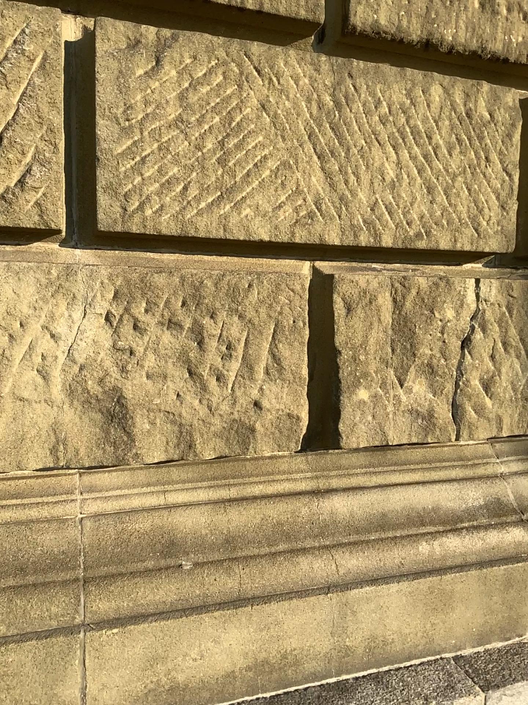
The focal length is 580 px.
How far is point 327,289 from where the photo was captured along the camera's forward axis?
57.1 inches

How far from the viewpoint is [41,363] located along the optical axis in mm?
1229

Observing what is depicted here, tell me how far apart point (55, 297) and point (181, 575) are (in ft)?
2.15

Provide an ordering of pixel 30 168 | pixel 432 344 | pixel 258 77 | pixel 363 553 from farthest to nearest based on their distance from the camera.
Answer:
pixel 432 344, pixel 363 553, pixel 258 77, pixel 30 168

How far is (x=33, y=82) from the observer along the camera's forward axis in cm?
117

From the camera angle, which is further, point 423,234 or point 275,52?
point 423,234

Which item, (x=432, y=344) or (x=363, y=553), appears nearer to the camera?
(x=363, y=553)

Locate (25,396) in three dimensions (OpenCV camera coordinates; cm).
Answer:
(-50, 11, 123)

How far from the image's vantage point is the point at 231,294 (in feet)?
4.43

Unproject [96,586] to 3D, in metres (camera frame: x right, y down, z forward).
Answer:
(-0.34, 0.50, 1.21)

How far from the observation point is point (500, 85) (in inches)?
61.5

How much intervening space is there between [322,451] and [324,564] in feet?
0.97

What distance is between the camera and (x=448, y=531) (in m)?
1.51

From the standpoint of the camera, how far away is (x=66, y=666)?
117 centimetres

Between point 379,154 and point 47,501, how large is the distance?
3.70 ft

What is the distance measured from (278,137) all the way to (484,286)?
2.25 ft

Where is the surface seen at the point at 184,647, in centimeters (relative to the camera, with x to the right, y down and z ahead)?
(-17, 65, 126)

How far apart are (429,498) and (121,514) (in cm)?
81

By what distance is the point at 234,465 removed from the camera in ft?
4.82

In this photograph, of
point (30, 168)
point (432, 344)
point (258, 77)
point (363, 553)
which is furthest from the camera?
point (432, 344)

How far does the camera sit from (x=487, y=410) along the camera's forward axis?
160 centimetres

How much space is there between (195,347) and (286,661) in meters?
0.75
